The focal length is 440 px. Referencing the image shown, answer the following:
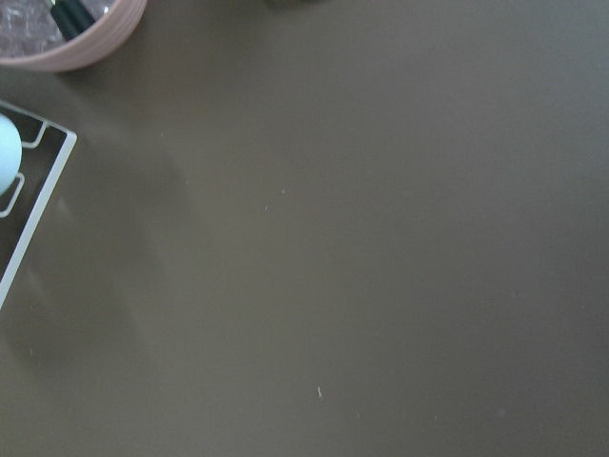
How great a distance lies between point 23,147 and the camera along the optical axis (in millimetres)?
415

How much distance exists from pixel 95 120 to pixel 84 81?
0.040m

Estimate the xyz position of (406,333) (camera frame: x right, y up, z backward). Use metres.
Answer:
(0.094, -0.095, -0.409)

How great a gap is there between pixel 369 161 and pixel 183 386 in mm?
274

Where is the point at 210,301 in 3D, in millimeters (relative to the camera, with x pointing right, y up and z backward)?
(-89, -66, -416)

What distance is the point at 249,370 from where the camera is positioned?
41.4cm

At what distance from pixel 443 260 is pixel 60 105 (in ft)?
1.288

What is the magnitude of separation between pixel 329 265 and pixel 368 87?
170 millimetres

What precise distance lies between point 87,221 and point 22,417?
0.652 ft

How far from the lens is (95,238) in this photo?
421 mm

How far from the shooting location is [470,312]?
40.7 cm

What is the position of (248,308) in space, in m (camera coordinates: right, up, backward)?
(-0.053, -0.073, -0.415)

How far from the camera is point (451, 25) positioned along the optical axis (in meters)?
0.411

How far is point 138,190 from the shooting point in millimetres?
420

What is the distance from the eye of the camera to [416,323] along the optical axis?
40.9 centimetres

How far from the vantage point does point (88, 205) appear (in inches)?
16.61

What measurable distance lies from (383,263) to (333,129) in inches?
5.23

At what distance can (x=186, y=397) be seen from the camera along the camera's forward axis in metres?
0.416
